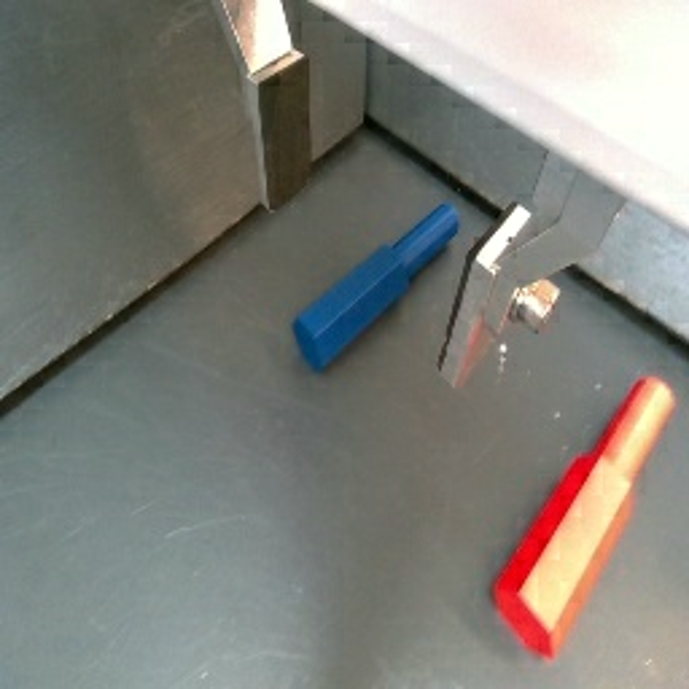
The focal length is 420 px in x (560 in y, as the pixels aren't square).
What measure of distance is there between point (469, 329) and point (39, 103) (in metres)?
0.19

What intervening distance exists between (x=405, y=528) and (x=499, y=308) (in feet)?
0.26

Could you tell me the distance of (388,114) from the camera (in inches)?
10.70

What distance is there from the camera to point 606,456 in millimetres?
160

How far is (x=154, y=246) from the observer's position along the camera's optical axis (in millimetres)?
206

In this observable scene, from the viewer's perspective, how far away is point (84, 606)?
147 millimetres

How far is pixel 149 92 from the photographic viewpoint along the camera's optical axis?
0.20m

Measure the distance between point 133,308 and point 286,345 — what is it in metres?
0.08

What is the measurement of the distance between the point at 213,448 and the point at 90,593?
0.06 meters

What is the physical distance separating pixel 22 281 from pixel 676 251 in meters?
0.29

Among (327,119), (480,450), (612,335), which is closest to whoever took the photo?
(480,450)

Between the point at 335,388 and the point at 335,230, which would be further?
the point at 335,230

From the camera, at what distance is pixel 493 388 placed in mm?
192

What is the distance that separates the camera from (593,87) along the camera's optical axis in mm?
62

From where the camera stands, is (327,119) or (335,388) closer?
(335,388)

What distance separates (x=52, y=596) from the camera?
14.8 centimetres

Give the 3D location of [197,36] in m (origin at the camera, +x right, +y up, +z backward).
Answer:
(-0.071, 0.120, -0.214)

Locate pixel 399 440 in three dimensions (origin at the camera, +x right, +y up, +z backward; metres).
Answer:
(0.027, -0.029, -0.179)

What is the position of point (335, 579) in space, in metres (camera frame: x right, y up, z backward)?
(0.000, -0.063, -0.153)

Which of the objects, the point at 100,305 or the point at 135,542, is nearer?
the point at 135,542

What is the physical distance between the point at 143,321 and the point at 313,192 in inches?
4.40

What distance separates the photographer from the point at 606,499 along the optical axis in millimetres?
147

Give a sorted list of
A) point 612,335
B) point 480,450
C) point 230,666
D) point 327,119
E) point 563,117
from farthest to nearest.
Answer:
point 327,119
point 612,335
point 480,450
point 230,666
point 563,117
